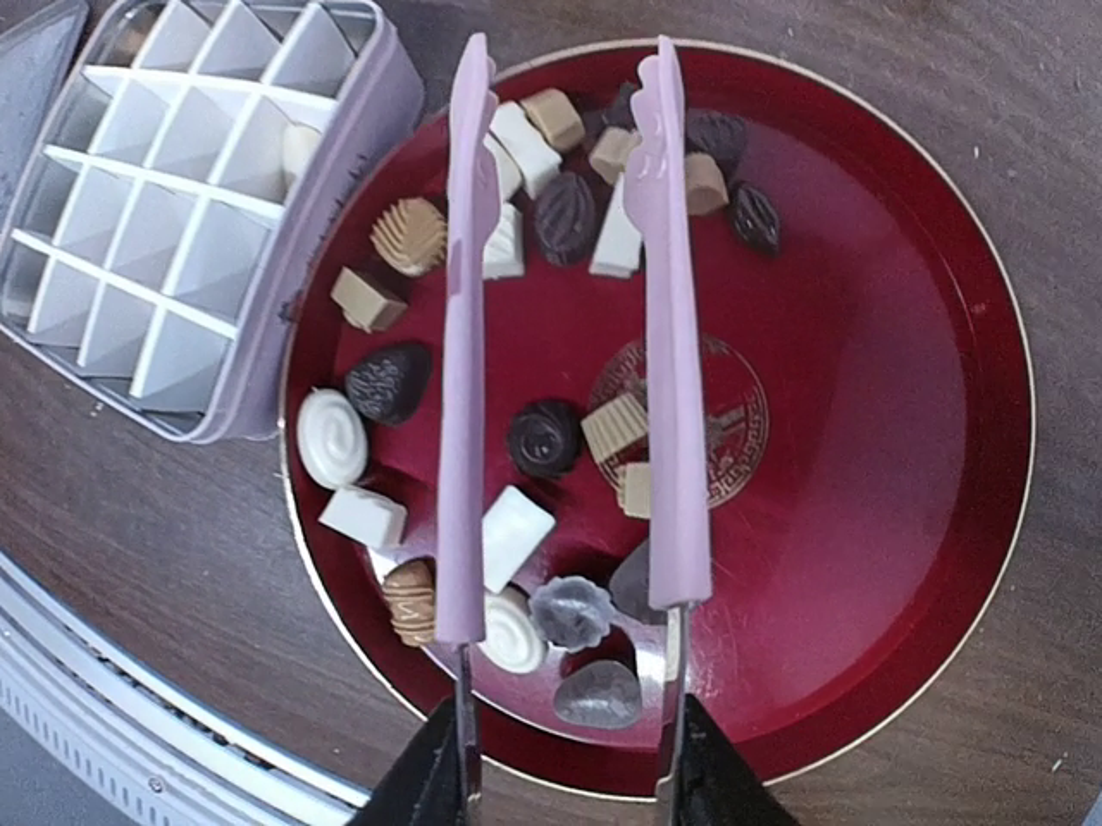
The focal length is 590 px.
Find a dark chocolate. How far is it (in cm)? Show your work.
Location: (544, 431)
Edge pixels: (544, 400), (544, 477)
Span in the image = 477 − 400 = 77 px
Actual span ≈ 2.8 cm
Distance = focal length × actual span ÷ span in the image = 590 × 2.8 ÷ 77 = 21.5 cm
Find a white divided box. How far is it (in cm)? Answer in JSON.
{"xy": [143, 228], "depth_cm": 19.9}
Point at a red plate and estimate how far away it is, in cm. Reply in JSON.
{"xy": [870, 396], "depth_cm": 21.4}
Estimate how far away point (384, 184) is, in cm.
20.9
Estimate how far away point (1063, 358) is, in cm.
20.9
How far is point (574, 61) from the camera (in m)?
0.20
